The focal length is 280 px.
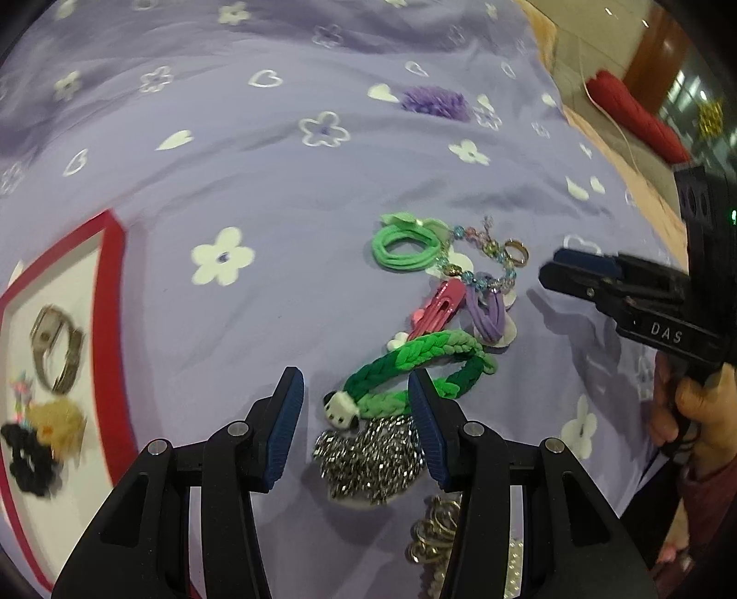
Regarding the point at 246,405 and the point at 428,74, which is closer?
the point at 246,405

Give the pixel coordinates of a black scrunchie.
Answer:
(28, 456)

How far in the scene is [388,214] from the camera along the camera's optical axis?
7.45 inches

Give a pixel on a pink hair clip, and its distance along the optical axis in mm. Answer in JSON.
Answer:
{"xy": [438, 308], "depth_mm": 156}

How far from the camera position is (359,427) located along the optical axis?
12.9cm

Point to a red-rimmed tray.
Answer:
(108, 322)

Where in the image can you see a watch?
(55, 349)

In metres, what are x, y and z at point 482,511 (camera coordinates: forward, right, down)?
(0.044, 0.027, 0.045)

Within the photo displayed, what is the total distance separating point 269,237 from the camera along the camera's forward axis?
0.562ft

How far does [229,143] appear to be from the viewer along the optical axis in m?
0.199

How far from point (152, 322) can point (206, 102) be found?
0.246 metres

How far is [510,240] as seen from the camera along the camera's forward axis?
0.645 ft

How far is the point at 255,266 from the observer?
16.2cm

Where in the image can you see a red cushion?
(636, 119)

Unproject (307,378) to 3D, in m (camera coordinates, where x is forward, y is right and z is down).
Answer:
(0.138, -0.025, 0.038)

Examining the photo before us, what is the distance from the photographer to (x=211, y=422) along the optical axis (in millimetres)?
121

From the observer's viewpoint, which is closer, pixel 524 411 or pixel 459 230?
pixel 524 411

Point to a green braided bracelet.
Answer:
[415,364]

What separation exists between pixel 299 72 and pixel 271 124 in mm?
135

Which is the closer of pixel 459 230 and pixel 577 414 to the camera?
pixel 577 414

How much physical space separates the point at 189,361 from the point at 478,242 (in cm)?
20.4

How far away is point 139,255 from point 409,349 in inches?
7.46

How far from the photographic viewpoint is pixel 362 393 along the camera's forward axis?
5.14 inches
